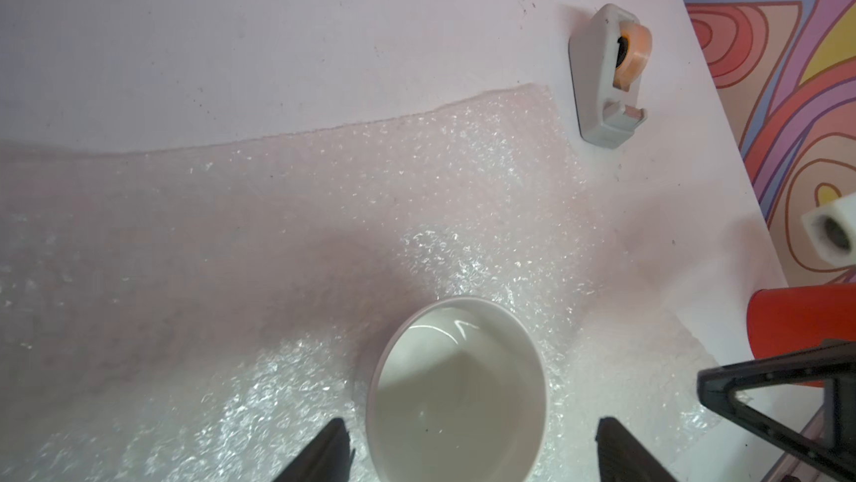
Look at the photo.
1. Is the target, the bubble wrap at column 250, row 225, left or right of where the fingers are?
Left.
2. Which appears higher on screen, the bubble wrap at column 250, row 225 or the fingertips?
The bubble wrap at column 250, row 225.
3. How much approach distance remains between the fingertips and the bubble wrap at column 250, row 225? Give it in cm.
11.6 centimeters.
